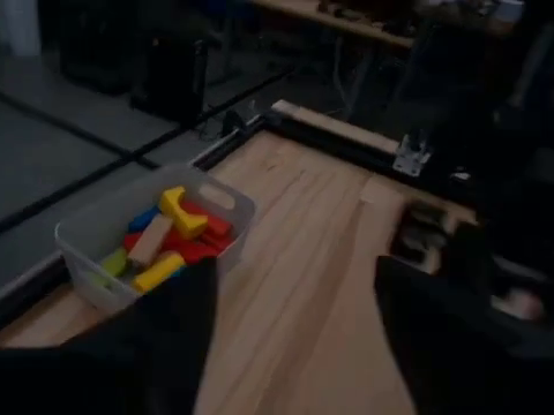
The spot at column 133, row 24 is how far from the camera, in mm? 2464 mm.
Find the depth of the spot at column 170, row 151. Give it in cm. The depth is 229 cm.
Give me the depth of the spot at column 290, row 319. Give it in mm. The spot at column 290, row 319 sits about 430 mm away.
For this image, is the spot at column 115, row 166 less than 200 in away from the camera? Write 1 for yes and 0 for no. 1
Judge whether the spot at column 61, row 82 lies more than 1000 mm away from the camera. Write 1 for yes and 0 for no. 1
